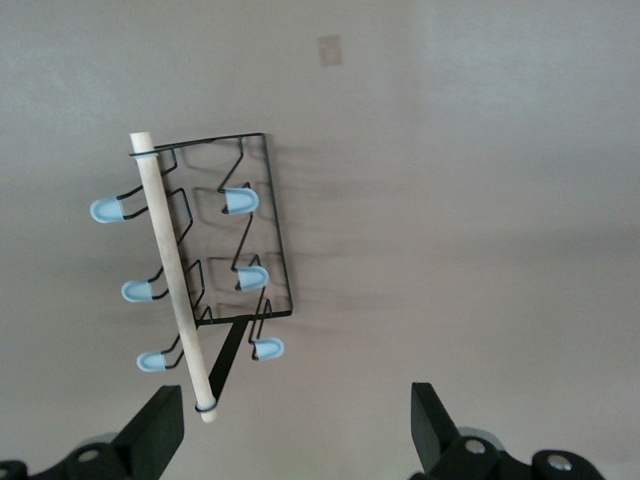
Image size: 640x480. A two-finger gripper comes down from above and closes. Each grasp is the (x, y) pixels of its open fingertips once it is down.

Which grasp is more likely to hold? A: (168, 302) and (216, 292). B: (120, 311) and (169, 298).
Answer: A

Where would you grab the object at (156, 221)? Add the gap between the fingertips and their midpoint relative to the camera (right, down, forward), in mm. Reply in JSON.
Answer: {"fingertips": [[151, 280], [231, 316]], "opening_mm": 75, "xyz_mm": [-114, 48, 337]}

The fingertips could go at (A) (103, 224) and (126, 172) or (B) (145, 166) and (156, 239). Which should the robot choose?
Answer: A

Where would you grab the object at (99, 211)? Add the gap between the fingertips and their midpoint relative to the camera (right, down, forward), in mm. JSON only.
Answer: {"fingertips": [[122, 181], [131, 225]], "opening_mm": 39, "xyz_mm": [-170, -35, 334]}

